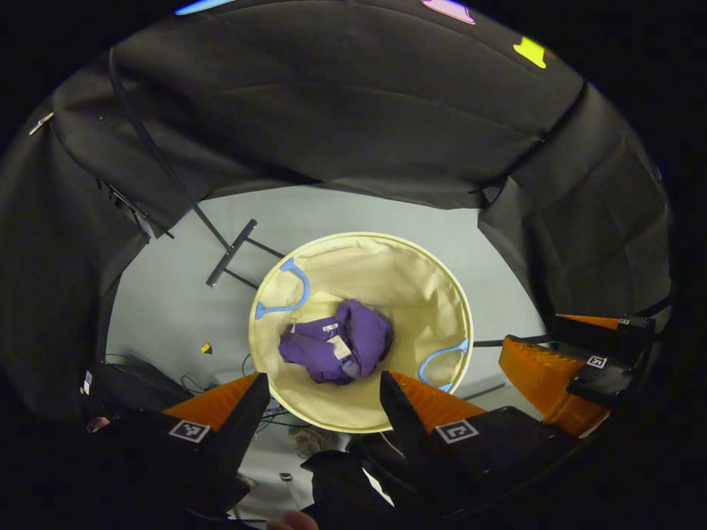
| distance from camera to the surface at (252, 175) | 29 inches. |
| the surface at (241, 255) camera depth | 35 inches. |
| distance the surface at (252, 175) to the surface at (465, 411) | 35 inches. |
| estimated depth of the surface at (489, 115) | 18 inches. |
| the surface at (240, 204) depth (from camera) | 37 inches. |
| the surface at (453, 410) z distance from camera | 4 inches. |
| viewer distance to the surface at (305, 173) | 30 inches. |
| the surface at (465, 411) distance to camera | 3 inches. |
